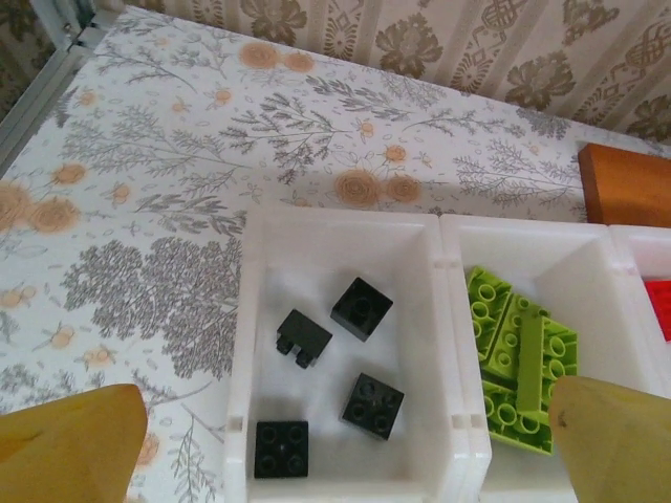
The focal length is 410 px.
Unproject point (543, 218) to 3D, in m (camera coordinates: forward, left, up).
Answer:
(0.373, -0.188, 0.031)

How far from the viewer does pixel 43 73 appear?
0.42m

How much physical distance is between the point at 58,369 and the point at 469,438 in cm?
25.8

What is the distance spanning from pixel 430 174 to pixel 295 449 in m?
0.26

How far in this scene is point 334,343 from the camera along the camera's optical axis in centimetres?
29.5

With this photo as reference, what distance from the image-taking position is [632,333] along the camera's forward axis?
0.24 m

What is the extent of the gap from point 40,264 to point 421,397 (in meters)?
0.28

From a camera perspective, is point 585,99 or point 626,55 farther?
point 585,99

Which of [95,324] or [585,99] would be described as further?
[585,99]

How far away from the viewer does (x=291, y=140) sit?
0.37 m

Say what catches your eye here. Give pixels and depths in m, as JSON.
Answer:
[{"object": "white tray", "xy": [450, 315], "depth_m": 0.234}]

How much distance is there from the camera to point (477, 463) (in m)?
0.20

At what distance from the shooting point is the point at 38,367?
26.4 centimetres

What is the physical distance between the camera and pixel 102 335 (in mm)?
278

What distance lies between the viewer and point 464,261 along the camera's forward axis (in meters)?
0.30

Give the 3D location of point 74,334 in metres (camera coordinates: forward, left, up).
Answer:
(0.275, 0.180, -0.056)

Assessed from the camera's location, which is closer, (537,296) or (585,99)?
(537,296)

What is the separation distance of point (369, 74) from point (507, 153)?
0.16m
